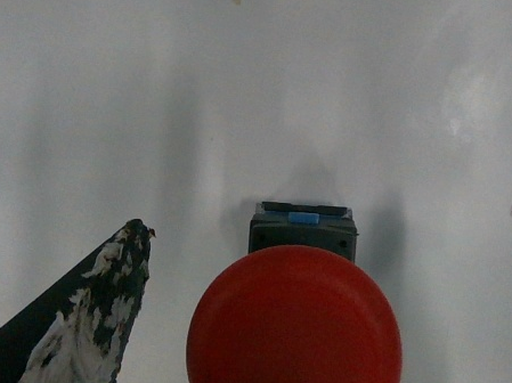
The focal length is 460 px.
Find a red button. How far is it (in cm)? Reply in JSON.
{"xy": [293, 326], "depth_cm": 8.3}
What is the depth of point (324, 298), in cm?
8.0
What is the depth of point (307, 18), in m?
0.152
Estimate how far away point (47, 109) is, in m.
0.154
